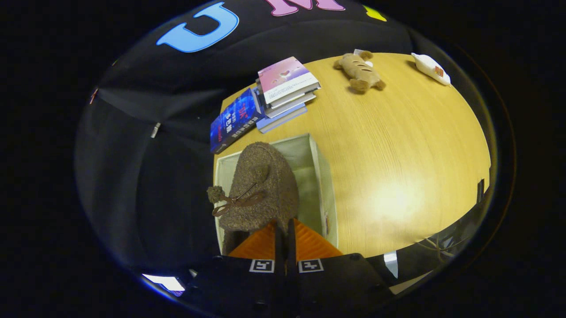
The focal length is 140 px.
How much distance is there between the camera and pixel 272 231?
11.6 centimetres

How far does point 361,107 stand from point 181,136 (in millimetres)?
982

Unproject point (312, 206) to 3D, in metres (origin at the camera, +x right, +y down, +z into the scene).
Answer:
(0.057, 0.111, 0.324)

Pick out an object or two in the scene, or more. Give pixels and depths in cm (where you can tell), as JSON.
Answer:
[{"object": "fuzzy brown shoe", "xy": [261, 190], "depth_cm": 15.2}, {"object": "open storage box", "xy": [325, 185]}, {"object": "desk", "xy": [398, 145], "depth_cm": 28.4}]

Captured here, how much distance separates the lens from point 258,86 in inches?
17.27

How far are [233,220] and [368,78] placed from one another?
49.4cm

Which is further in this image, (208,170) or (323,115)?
(208,170)

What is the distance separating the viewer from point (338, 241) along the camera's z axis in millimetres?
292

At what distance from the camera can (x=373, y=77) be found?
302 millimetres

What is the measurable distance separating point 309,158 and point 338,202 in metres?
0.142

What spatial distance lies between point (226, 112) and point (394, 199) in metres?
0.636

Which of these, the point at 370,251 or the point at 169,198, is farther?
the point at 169,198

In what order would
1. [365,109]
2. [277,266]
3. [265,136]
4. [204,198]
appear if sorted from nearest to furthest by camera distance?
1. [277,266]
2. [365,109]
3. [265,136]
4. [204,198]

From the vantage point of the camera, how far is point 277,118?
41.1cm

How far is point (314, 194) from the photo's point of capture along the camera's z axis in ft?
1.087

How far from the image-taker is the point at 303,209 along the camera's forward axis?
329 mm

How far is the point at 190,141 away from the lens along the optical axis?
0.785m

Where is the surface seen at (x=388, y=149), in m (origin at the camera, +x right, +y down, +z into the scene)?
(0.247, -0.044, 0.296)
